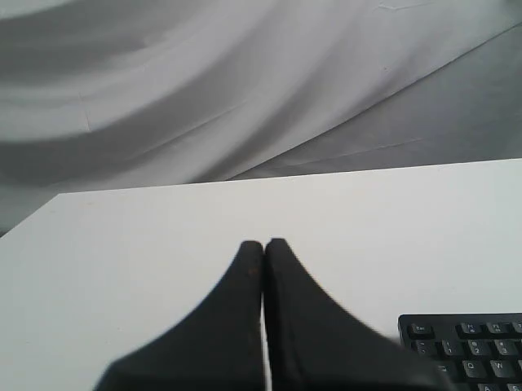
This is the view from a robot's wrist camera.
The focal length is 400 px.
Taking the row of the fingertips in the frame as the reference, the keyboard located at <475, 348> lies below it.
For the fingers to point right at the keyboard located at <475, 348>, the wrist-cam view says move down.
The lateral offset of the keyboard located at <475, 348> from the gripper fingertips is 15.3 centimetres to the right.
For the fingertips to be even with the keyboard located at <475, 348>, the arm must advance 12.8 centimetres.
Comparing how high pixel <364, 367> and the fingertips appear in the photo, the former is lower.
